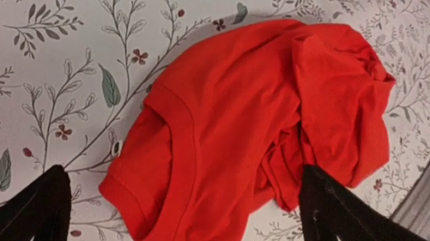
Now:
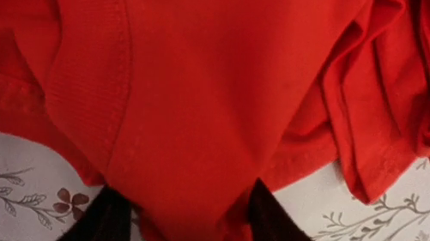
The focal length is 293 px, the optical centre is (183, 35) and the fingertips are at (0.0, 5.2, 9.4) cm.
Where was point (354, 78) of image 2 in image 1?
[274, 160]
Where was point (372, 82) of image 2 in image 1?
[281, 161]
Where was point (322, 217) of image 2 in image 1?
[269, 224]
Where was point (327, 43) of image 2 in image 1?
[263, 150]
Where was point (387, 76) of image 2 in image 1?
[287, 158]
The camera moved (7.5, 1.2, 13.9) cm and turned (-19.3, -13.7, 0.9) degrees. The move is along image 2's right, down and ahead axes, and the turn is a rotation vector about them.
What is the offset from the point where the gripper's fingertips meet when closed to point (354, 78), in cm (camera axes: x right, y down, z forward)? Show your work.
Same point in image 1: (274, 160)
Lens distortion: too large to triangulate
Estimated depth ≈ 9.3 cm
Right of the camera ≈ 6.2 cm
Down from the camera ≈ 1.5 cm
From the fingertips = (right, down, depth) - fingertips = (6.2, 1.5, 9.3) - (0.0, 5.2, 9.4) = (6.2, -3.7, -0.1) cm
Would the fingertips close on that exact spot? no
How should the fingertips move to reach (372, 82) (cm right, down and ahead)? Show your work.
Same point in image 1: (281, 161)
Lens distortion: too large to triangulate
Estimated depth ≈ 9.4 cm
Right of the camera ≈ 7.1 cm
Down from the camera ≈ 1.8 cm
From the fingertips = (right, down, depth) - fingertips = (7.1, 1.8, 9.4) - (0.0, 5.2, 9.4) = (7.1, -3.4, 0.0) cm
Would the fingertips close on that exact spot? no
